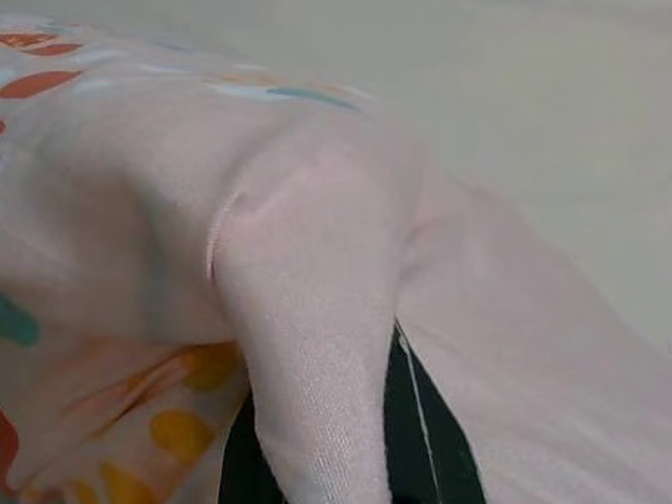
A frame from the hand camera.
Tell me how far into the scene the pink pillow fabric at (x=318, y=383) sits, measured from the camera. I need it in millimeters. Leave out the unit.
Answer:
66
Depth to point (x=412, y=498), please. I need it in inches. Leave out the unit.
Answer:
2.5
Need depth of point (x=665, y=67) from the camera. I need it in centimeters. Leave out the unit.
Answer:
90.4
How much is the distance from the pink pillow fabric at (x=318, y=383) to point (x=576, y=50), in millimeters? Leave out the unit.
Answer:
921
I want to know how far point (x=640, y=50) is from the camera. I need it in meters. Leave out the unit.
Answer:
0.920
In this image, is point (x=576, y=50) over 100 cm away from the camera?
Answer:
Nope
